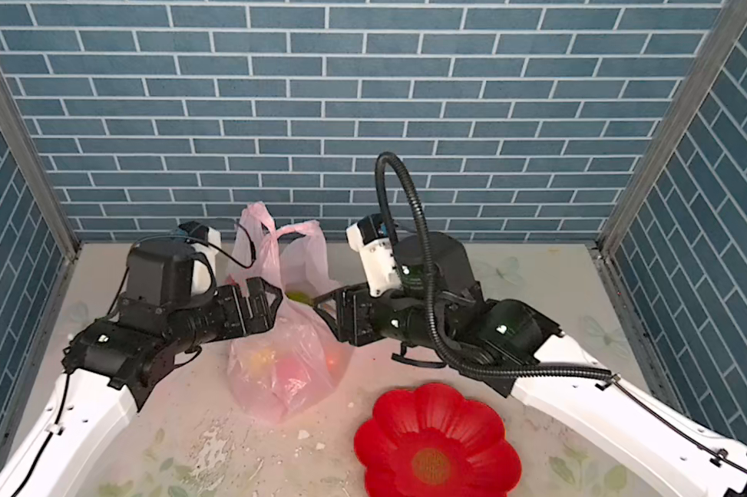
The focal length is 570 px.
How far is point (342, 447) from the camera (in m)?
0.943
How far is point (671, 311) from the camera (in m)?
1.070
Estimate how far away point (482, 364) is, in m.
0.518
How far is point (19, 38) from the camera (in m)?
0.920
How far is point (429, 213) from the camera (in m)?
1.210
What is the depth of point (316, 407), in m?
0.986
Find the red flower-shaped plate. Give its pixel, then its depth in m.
(441, 460), 0.923 m
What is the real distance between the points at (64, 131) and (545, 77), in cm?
87.1
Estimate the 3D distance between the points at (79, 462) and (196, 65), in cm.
71.4
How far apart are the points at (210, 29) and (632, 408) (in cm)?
80.8
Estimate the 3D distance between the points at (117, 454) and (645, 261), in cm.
107.2
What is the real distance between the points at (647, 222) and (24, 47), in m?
1.199
